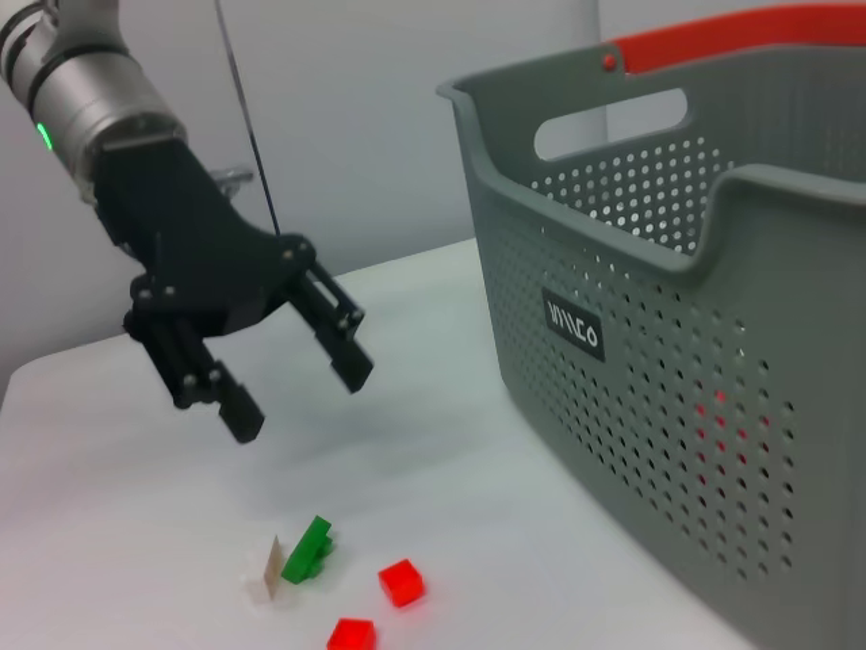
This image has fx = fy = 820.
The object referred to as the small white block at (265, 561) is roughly 3 centimetres long.
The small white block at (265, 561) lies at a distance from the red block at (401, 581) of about 8 centimetres.
